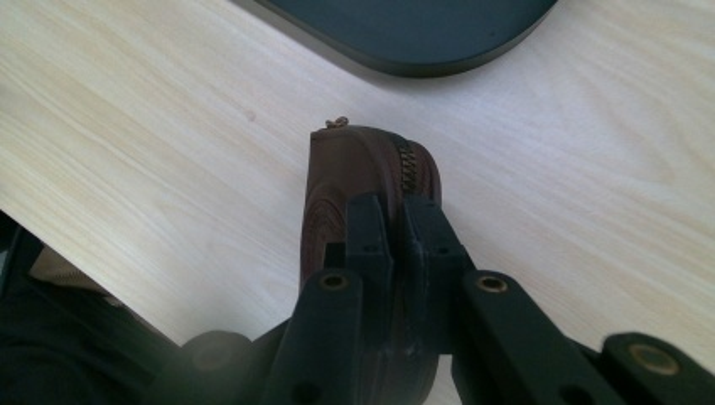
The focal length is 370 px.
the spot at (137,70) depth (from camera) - 223 millimeters.
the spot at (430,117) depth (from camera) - 194 millimeters.
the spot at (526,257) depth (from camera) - 192 millimeters.
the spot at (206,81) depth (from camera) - 215 millimeters.
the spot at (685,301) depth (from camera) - 180 millimeters.
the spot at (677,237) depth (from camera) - 178 millimeters.
